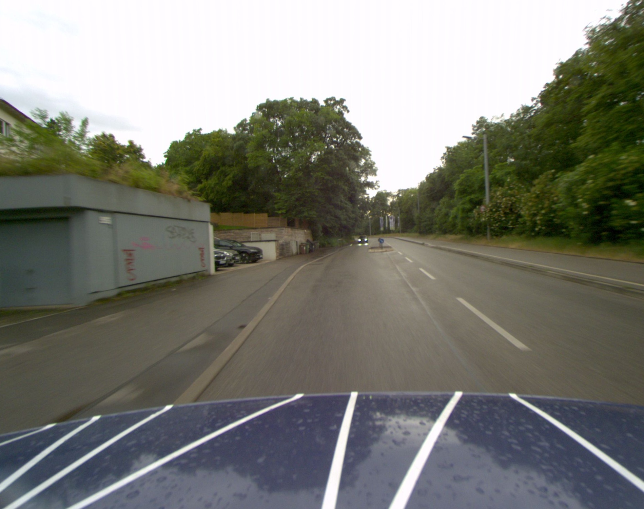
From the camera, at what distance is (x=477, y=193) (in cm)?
2592

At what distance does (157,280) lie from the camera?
1030cm

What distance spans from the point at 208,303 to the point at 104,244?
9.77ft

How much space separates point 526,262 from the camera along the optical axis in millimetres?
9950

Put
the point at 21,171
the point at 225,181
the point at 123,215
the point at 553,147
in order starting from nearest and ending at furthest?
1. the point at 21,171
2. the point at 123,215
3. the point at 553,147
4. the point at 225,181

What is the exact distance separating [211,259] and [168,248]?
2646 mm

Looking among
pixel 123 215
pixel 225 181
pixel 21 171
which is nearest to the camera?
pixel 21 171

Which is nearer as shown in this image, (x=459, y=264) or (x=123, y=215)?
(x=123, y=215)

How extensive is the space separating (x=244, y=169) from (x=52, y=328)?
112 feet

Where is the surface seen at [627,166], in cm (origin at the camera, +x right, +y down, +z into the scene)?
(1102, -315, 983)

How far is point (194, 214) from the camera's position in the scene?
1222 centimetres

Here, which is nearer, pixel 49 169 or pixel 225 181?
pixel 49 169

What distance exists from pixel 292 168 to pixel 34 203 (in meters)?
23.0

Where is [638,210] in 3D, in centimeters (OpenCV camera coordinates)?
(1095, -150, 946)

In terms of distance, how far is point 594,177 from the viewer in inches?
423

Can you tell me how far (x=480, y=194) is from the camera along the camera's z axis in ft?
86.2

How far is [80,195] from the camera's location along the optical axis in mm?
7785

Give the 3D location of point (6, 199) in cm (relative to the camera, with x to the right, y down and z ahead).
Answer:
(-698, -126, 769)

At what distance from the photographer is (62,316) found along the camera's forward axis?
769 cm

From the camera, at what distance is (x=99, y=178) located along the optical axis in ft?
28.2

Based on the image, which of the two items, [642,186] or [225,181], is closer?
[642,186]

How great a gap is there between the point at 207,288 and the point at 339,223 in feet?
116

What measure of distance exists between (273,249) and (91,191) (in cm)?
1424
